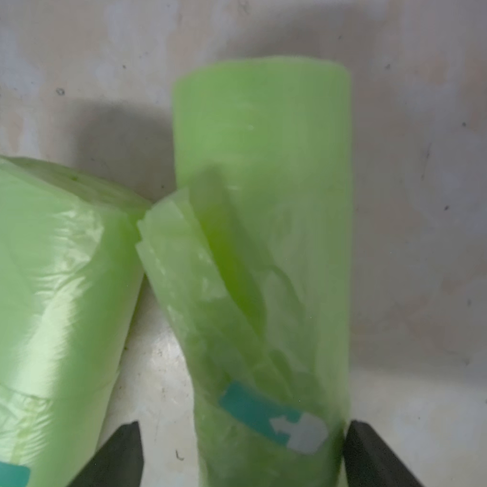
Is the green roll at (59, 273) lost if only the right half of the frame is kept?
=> yes
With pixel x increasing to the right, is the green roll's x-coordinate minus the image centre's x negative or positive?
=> negative
